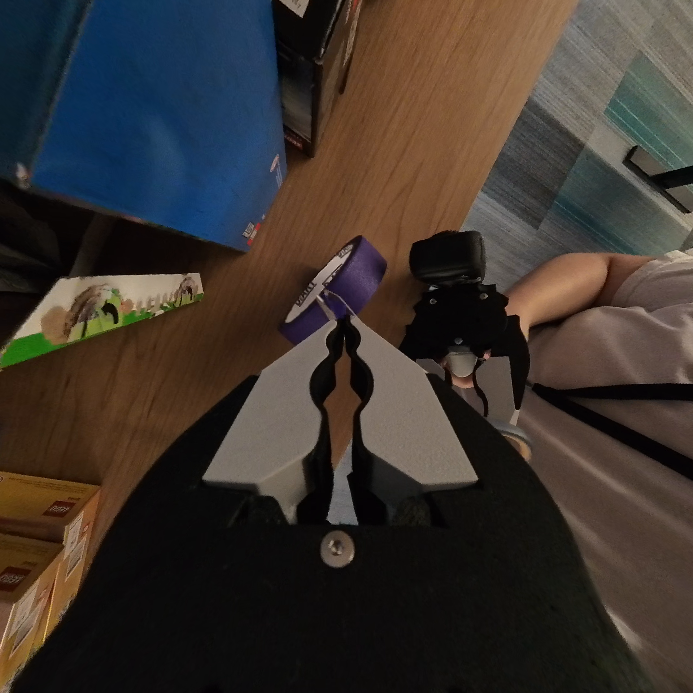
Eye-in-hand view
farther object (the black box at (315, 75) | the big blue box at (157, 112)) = black box
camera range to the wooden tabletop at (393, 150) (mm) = 253
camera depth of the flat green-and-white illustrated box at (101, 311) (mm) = 120
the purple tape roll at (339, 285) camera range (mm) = 185
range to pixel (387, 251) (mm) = 273
